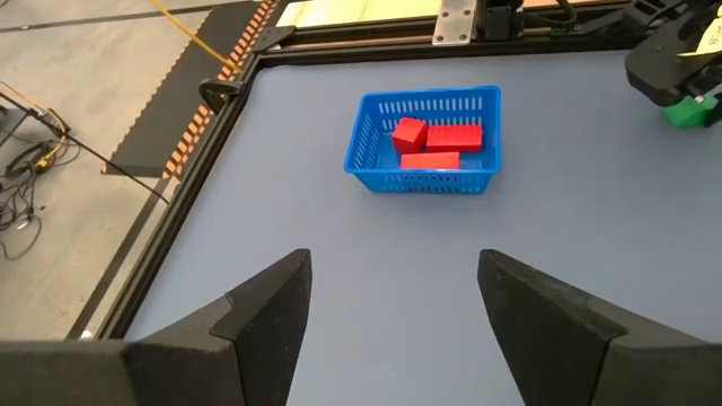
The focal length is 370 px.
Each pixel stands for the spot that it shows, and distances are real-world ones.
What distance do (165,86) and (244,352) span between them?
8.705 feet

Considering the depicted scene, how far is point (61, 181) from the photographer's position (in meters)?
2.052

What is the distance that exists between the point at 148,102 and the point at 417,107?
92.40 inches

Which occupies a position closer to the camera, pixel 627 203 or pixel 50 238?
pixel 627 203

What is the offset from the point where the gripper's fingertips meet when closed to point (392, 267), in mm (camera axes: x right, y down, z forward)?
(18, 44, 264)

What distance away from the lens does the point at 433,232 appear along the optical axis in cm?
38.1

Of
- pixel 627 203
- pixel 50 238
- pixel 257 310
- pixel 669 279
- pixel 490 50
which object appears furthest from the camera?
pixel 50 238

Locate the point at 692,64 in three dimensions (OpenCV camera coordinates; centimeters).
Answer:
(25.3, -10.9, 27.9)

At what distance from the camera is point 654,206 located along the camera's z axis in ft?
1.109

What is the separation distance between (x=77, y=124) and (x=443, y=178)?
2777 millimetres

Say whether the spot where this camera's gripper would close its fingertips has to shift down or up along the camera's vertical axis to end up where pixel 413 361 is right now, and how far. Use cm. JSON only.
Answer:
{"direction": "down", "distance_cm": 11.9}

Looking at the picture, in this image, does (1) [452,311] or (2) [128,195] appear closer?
(1) [452,311]

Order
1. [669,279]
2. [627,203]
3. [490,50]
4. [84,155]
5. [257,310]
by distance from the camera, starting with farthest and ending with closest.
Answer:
[84,155]
[490,50]
[627,203]
[669,279]
[257,310]

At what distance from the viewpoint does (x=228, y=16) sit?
100.54 inches

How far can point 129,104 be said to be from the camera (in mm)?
2279

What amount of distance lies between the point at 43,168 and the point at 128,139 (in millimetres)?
565

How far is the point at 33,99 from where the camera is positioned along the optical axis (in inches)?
103.03

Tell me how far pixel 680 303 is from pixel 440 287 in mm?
194

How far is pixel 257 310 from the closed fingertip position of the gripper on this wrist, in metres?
0.051

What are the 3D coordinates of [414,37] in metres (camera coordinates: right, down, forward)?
(0.074, -0.246, 0.530)

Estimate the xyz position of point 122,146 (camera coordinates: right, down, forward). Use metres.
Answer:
(-1.383, -0.346, 2.071)

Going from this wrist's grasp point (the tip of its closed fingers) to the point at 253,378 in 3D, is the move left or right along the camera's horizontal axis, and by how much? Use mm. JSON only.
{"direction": "left", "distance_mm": 30}

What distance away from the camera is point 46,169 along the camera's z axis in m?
2.150

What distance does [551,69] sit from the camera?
0.452 meters

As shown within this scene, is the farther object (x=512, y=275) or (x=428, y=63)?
(x=428, y=63)

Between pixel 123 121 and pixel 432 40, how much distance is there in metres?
2.314

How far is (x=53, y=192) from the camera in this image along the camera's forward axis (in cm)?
201.5
